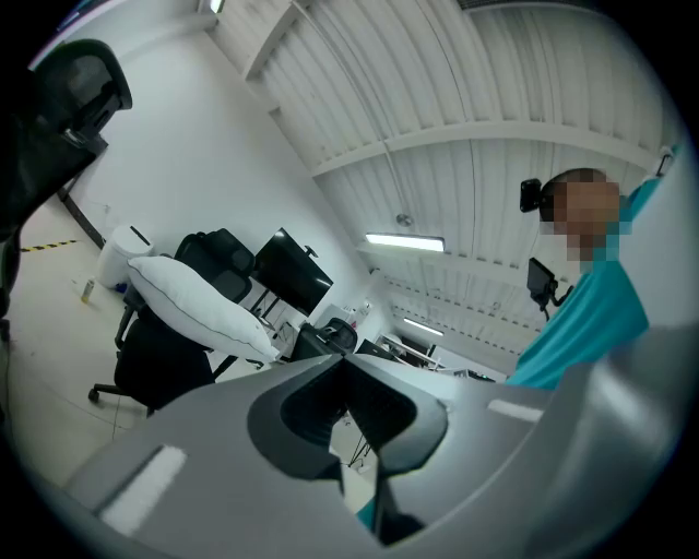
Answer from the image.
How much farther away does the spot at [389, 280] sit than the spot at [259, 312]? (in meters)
2.18 m
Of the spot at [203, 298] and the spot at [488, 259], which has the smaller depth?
The spot at [203, 298]
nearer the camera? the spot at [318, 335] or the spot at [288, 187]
The spot at [318, 335]
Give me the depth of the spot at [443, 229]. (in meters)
2.01 m
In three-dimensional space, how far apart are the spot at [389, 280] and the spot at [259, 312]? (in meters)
3.13 m
